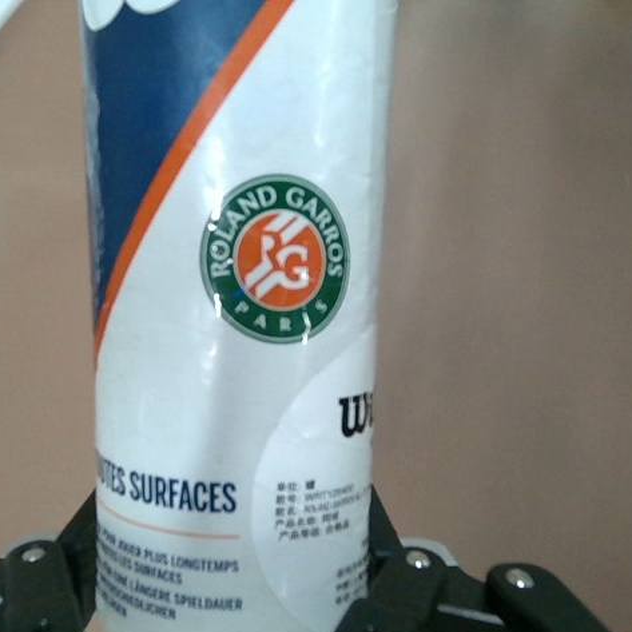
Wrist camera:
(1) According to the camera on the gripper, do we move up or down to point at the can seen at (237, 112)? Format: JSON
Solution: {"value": "up"}
